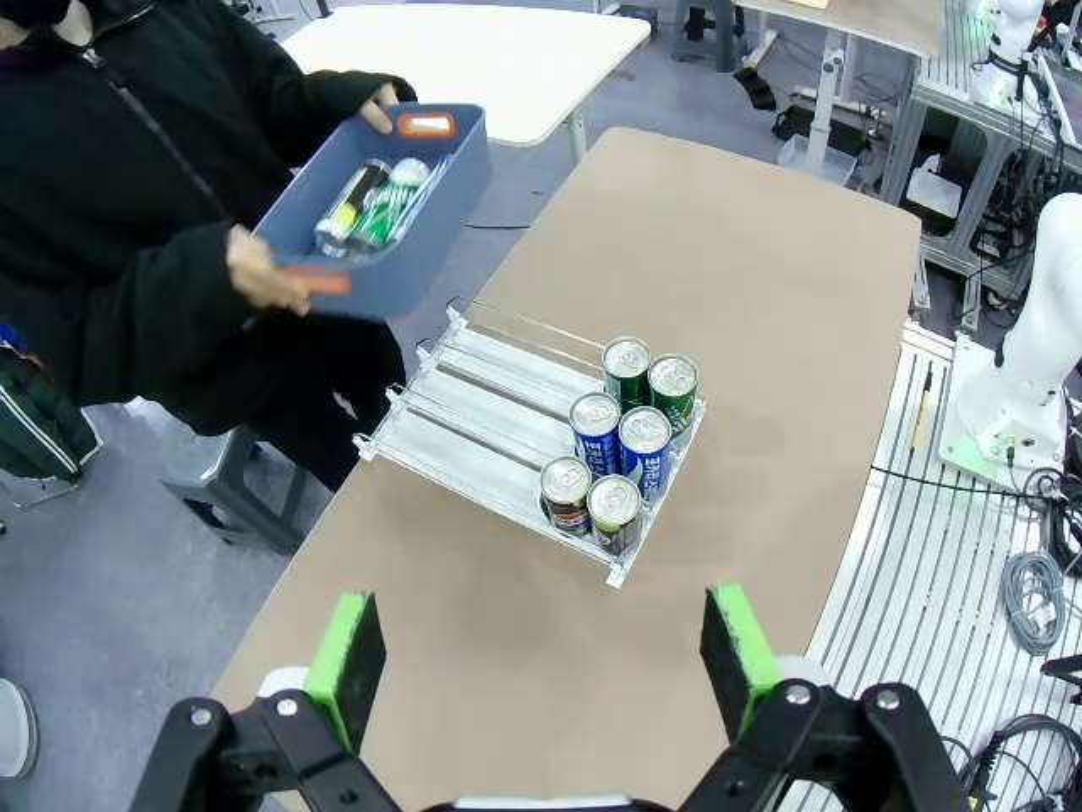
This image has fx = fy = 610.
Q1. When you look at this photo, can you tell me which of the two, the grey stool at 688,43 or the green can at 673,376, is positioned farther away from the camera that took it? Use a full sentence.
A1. Between the grey stool at 688,43 and the green can at 673,376, the greater distance from the camera belongs to the grey stool.

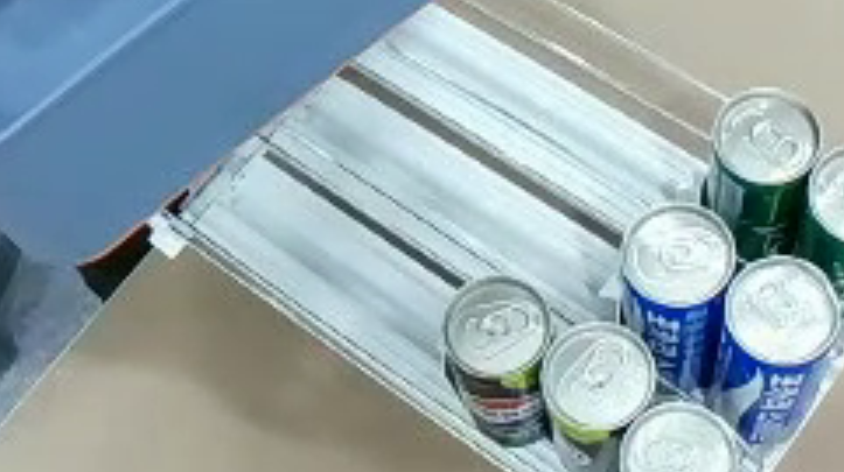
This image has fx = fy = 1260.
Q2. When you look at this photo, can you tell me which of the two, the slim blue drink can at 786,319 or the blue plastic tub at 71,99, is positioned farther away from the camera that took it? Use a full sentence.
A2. Between the slim blue drink can at 786,319 and the blue plastic tub at 71,99, the greater distance from the camera belongs to the slim blue drink can.

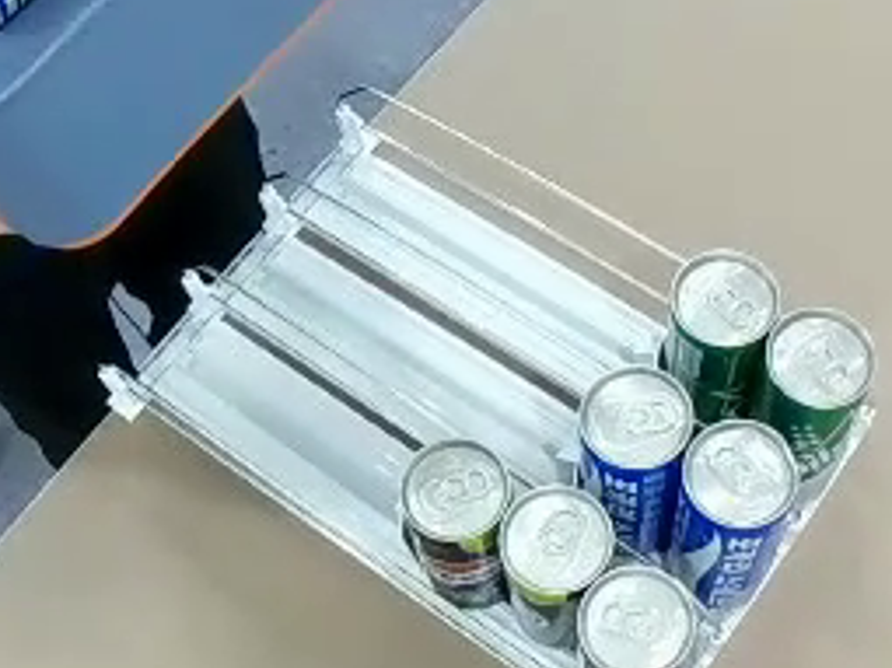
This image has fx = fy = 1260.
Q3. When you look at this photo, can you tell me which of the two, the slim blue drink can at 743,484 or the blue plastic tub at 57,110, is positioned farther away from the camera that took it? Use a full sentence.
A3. Between the slim blue drink can at 743,484 and the blue plastic tub at 57,110, the greater distance from the camera belongs to the slim blue drink can.

